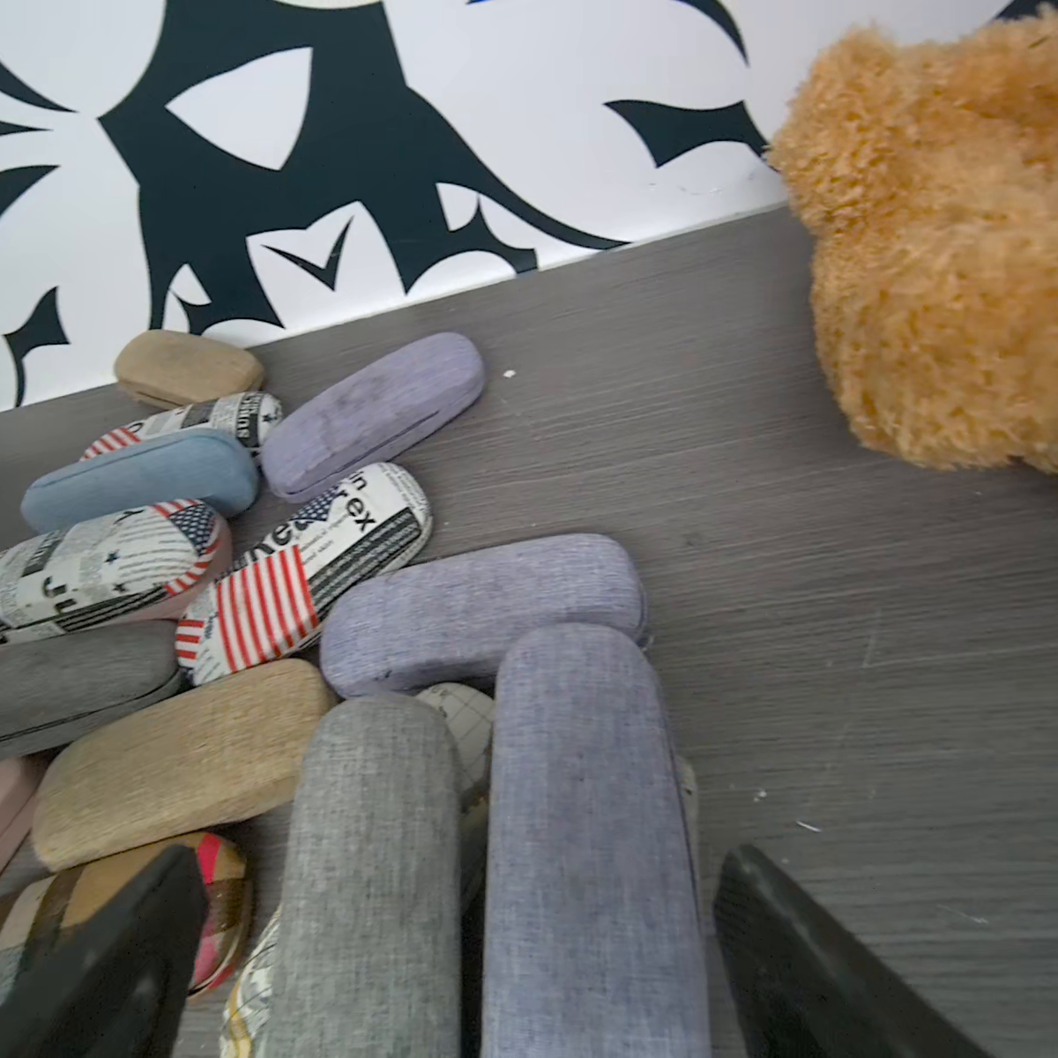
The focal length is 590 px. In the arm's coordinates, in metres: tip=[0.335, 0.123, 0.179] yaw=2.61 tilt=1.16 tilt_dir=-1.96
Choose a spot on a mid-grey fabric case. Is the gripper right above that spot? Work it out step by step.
Mid-grey fabric case: at (372, 871)
Spot straight below the gripper: (582, 946)
Offset right in the picture: about -0.064 m
Offset up in the picture: about 0.019 m
Picture right, in the arm's axes = (cos(yaw), sin(yaw)) = (cos(2.61), sin(2.61)) = (-0.862, 0.507)
Picture up, in the arm's axes = (-sin(yaw), cos(yaw)) = (-0.507, -0.862)
Move = offset right * picture right + offset up * picture up = -0.064 * (-0.862, 0.507) + 0.019 * (-0.507, -0.862) = (0.046, -0.049) m
New position = tip + move = (0.335, 0.123) + (0.046, -0.049) = (0.381, 0.074) m
Length of the move = sqrt(0.046^2 + (-0.049)^2) = 0.067 m
Lined up (within 0.02 m)? 0.067 >= 0.02, so no
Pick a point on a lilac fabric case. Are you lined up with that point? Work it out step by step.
Lilac fabric case: at (588, 825)
Spot straight below the gripper: (582, 946)
Offset right in the picture: about 0.005 m
Offset up in the picture: about 0.029 m
Picture right, in the arm's axes = (cos(yaw), sin(yaw)) = (cos(2.61), sin(2.61)) = (-0.862, 0.507)
Picture up, in the arm's axes = (-sin(yaw), cos(yaw)) = (-0.507, -0.862)
Move = offset right * picture right + offset up * picture up = 0.005 * (-0.862, 0.507) + 0.029 * (-0.507, -0.862) = (-0.019, -0.022) m
New position = tip + move = (0.335, 0.123) + (-0.019, -0.022) = (0.316, 0.101) m
Length of the move = sqrt((-0.019)^2 + (-0.022)^2) = 0.029 m
Lined up (within 0.02 m)? 0.029 >= 0.02, so no
